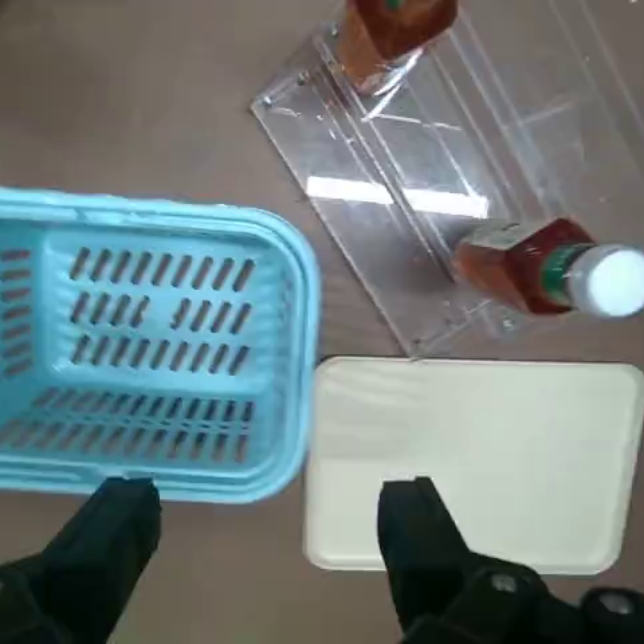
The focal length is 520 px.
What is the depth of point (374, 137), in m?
0.529
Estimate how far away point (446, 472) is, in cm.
60.2
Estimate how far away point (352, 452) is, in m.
0.597
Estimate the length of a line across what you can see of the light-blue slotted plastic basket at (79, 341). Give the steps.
Actual size ≈ 22.9 cm
Edge pixels: (83, 491), (105, 196)
Size in the image = √((105 − 83)² + (491 − 196)²) = 296 px
